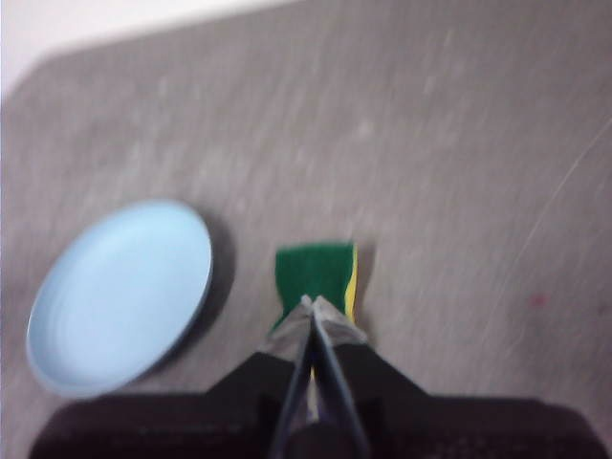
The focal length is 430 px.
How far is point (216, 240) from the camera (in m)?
0.442
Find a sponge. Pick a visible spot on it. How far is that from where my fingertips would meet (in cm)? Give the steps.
Where the fingertips would meet: at (313, 311), depth ≈ 13.4 cm
Sponge: at (321, 268), depth ≈ 33.4 cm
Ahead = object depth − fingertip depth = 33.4 − 13.4 = 20.0 cm
Right of the fingertips ≈ 0.7 cm
Down from the fingertips ≈ 0.5 cm
Distance = √(ahead² + right² + down²) = √(20.0² + 0.7² + 0.5²) = 20.0 cm
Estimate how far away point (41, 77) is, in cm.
85.9
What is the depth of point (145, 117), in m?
0.627
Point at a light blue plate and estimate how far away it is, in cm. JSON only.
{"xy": [124, 292], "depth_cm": 43.8}
